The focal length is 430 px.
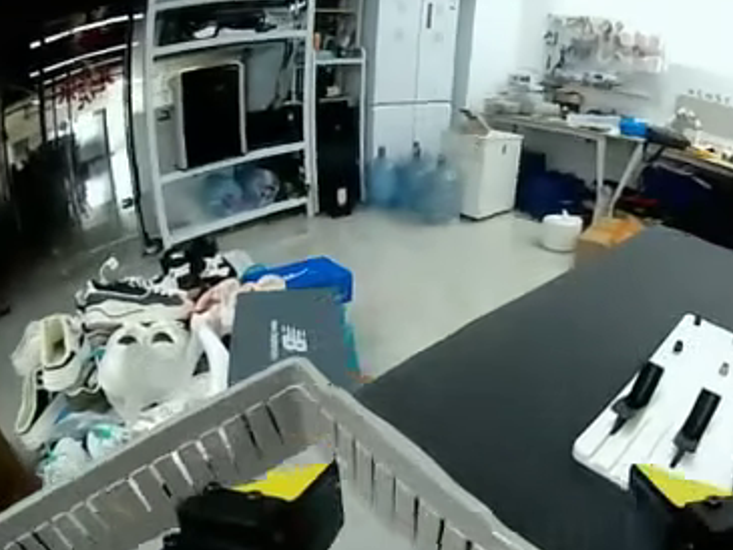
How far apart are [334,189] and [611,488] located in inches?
122.54

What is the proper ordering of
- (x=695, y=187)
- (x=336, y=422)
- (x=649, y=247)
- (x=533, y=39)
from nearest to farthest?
(x=336, y=422) < (x=649, y=247) < (x=695, y=187) < (x=533, y=39)

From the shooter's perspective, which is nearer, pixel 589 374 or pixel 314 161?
pixel 589 374

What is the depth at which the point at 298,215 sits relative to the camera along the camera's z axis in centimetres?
335.5

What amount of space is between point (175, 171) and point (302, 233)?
1037 mm

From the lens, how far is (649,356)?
37.4 centimetres

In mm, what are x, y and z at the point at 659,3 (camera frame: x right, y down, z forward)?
(2038, -2244, 2213)

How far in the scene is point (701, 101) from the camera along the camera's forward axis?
85.54 inches

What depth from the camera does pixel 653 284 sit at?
1.681ft

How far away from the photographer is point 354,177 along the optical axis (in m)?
3.373

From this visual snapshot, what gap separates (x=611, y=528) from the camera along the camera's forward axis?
0.217m

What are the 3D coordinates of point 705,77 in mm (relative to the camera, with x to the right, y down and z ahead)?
(2304, -1562, 2105)

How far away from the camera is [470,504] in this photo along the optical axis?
0.592 ft

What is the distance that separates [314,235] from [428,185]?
877mm

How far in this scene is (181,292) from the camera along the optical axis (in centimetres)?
97.9

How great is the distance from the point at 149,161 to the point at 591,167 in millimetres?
3245

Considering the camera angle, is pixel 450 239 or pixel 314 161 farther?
pixel 314 161

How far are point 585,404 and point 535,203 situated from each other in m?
2.900

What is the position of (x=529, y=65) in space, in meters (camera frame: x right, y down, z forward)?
(1.381, -2.013, 3.424)

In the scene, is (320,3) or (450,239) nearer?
(450,239)

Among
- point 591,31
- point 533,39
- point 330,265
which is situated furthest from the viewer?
point 533,39

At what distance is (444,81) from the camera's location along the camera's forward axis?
133.28 inches

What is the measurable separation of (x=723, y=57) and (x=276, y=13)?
10.712ft
